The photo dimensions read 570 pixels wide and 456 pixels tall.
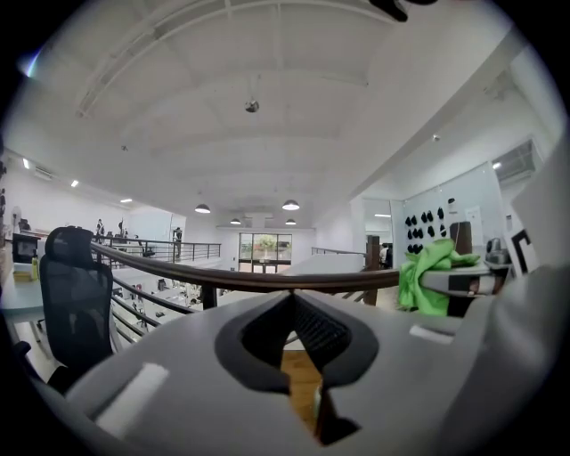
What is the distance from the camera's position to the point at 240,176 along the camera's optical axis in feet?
15.39

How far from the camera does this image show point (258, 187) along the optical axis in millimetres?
5571

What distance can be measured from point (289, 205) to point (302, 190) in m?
2.00

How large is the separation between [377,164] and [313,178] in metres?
3.36

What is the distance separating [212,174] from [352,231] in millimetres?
5018

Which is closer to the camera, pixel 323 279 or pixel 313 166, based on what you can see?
pixel 323 279

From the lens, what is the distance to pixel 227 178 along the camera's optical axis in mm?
4750

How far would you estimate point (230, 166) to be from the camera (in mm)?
4088

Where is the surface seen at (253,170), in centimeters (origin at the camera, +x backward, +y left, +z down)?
(-436.9, 120.8, -195.7)

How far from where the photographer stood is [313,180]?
4977mm

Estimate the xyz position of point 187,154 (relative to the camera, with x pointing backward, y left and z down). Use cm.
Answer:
(-324.3, 308.5, -222.1)

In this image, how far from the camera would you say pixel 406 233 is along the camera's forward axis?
126.23 inches

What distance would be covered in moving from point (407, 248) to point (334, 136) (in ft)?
12.37

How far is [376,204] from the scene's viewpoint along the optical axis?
3.42 meters

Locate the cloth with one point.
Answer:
[412, 289]

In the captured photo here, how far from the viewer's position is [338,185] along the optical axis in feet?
10.91

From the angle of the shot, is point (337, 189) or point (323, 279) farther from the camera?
point (337, 189)
